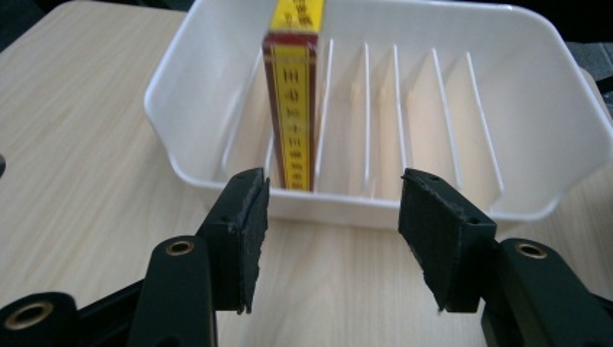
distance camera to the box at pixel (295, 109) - 6.2 inches
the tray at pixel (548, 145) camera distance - 7.0 inches
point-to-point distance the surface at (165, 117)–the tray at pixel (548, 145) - 8.8 inches
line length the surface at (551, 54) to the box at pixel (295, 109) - 6.4 inches
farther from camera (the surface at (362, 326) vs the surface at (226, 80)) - The surface at (226, 80)
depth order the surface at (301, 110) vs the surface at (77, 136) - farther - The surface at (77, 136)
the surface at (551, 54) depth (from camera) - 7.5 inches
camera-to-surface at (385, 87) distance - 10.1 inches
